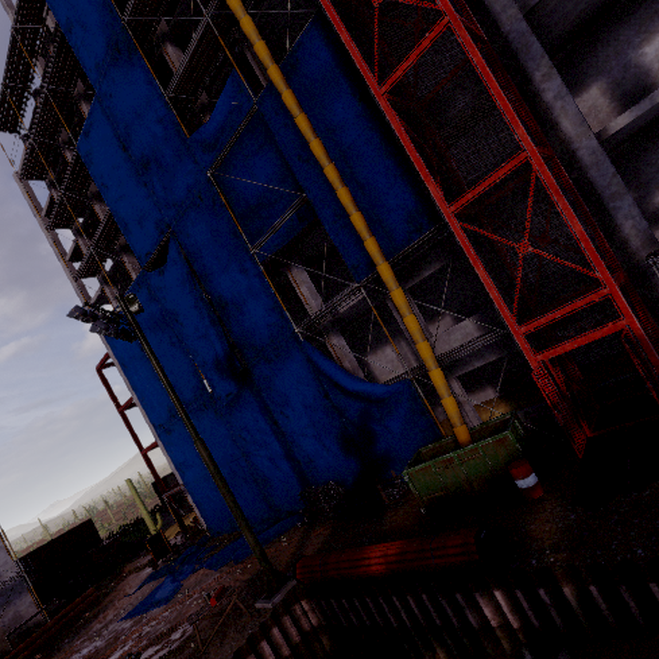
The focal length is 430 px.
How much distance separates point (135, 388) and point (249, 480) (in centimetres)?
1099

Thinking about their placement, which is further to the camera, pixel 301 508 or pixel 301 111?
pixel 301 508

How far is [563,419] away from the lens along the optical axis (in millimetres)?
11304

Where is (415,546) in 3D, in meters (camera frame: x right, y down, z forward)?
(2.14, 5.41, 10.28)

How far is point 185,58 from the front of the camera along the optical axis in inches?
748

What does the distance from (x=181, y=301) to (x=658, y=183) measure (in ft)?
69.0

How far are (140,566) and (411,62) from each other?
35.6 meters

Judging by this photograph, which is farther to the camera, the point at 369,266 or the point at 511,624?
the point at 369,266

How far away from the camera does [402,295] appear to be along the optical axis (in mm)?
14643

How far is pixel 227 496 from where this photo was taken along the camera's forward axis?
14.2 metres

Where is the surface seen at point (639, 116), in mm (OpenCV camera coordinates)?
(8589, -5843, 12199)

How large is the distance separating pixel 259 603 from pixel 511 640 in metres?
8.11

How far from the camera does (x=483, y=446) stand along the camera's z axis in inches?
479

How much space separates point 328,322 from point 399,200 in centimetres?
729

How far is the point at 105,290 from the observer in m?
31.6

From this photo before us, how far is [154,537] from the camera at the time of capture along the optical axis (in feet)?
93.5

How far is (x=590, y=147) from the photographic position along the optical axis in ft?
41.4

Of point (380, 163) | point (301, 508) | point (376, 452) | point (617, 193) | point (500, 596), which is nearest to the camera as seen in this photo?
point (500, 596)

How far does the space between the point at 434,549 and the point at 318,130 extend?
14.0 m

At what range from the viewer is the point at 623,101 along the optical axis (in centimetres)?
1520

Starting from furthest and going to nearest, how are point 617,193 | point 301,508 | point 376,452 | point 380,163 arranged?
1. point 301,508
2. point 376,452
3. point 380,163
4. point 617,193

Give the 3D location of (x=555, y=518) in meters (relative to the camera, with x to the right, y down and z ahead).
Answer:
(5.23, 4.38, 9.54)

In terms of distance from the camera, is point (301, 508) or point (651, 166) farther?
point (301, 508)
